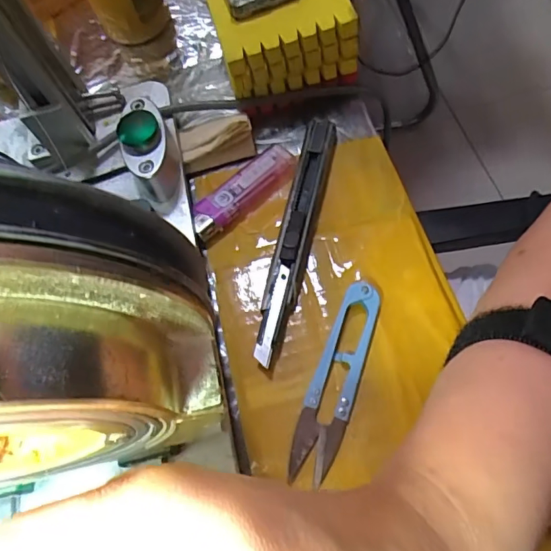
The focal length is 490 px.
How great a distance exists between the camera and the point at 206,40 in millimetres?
376

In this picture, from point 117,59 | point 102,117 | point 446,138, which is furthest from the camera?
point 446,138

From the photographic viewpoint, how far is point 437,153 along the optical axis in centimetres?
135.5

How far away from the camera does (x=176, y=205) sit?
29.0cm

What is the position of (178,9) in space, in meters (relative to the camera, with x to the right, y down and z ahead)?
(-0.079, -0.216, 0.399)

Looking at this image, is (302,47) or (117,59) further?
(117,59)

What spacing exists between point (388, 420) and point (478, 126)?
1270 mm

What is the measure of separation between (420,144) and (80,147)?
119.4 cm

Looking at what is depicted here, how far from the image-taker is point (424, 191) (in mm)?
1412

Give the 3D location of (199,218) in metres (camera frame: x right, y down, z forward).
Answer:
(-0.045, -0.034, 0.292)

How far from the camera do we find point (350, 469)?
234 millimetres

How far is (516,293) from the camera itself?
8.23 inches

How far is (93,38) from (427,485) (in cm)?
40.5

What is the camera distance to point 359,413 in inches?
9.65

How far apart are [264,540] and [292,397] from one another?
0.146m

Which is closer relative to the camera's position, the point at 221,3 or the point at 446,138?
the point at 221,3

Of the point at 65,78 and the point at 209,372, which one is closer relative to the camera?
the point at 209,372

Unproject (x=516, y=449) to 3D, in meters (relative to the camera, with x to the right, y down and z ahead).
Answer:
(0.072, 0.052, 0.146)

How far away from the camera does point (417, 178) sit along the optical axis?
1394 millimetres

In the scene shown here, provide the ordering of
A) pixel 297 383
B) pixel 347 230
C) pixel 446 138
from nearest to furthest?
pixel 297 383
pixel 347 230
pixel 446 138

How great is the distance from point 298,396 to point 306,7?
0.750 feet

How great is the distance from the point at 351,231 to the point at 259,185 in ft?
0.208

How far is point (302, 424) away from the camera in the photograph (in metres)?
0.242
